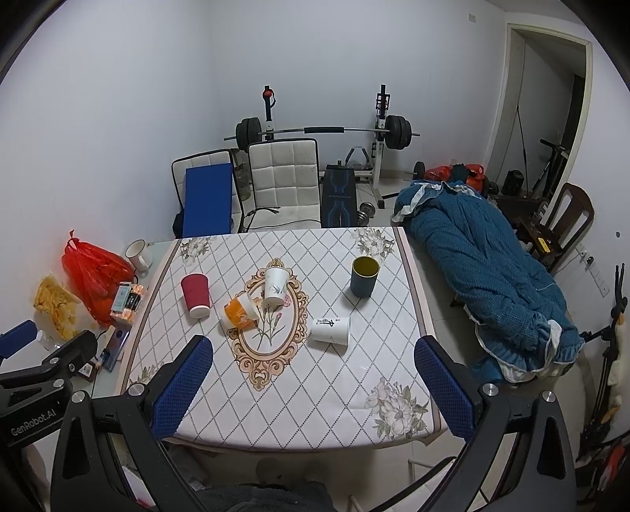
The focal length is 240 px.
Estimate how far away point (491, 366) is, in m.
0.868
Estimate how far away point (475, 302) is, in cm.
103.1
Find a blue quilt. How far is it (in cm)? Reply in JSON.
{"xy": [488, 284], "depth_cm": 101.6}
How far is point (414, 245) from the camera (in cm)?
175.9
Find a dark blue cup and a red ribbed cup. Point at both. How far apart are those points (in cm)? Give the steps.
Dark blue cup: pixel (365, 276), depth ≈ 63.7 cm
Red ribbed cup: pixel (195, 295), depth ≈ 60.6 cm
Gap across the image ≈ 46.3 cm
Depth gap = 63.7 - 60.6 = 3.1 cm
Straight-line distance = √(gap across the image² + depth gap²) = √(46.3² + 3.1²) = 46.4 cm
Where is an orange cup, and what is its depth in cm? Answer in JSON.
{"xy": [240, 310], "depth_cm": 57.1}
